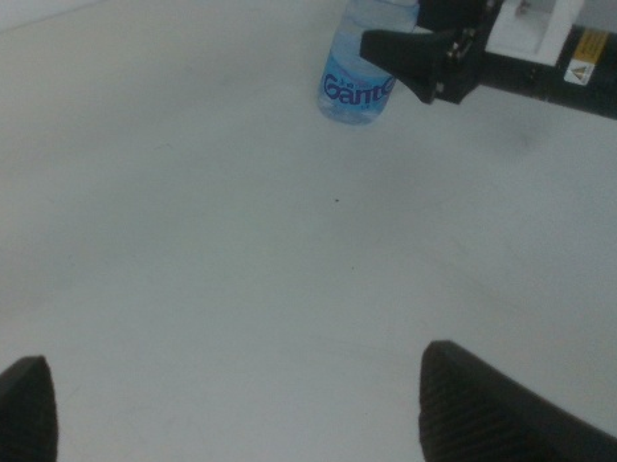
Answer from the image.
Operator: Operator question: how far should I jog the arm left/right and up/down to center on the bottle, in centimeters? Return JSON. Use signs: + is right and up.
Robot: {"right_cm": 10.9, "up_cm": 0.6}
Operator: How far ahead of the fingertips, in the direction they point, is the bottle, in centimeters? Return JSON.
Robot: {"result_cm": 42.9}
